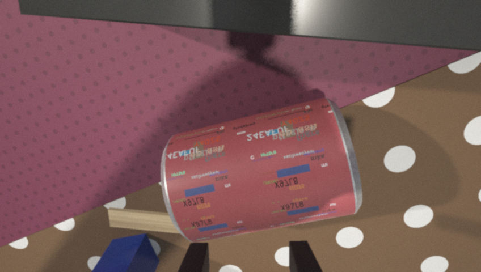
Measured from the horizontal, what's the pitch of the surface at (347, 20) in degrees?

0°

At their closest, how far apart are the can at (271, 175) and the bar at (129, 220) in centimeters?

3.7 cm

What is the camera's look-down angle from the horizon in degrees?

67°

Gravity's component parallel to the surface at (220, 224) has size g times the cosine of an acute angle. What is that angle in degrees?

74°

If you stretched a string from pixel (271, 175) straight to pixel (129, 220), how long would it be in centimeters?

16.4 cm

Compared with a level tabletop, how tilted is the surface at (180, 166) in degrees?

47°

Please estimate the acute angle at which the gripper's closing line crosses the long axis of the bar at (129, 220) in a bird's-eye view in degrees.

5°

